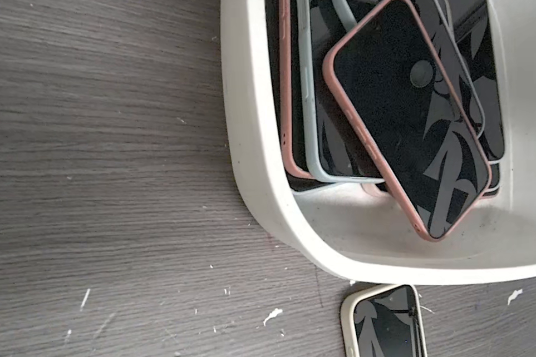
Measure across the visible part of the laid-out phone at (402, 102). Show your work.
Actual span ≈ 14.4 cm
Opposite edges: (358, 23), (465, 213)
Span in the image = √((465 - 358)² + (213 - 23)²) = 218 px
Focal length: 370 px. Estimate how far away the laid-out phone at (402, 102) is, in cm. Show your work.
Depth = focal length × actual span / span in the image = 370 × 14.4 / 218 = 24.4 cm
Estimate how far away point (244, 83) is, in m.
0.160
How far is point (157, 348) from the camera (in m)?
0.202
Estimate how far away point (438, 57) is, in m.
0.267
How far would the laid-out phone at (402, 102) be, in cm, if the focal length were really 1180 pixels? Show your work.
Depth = focal length × actual span / span in the image = 1180 × 14.4 / 218 = 77.9 cm
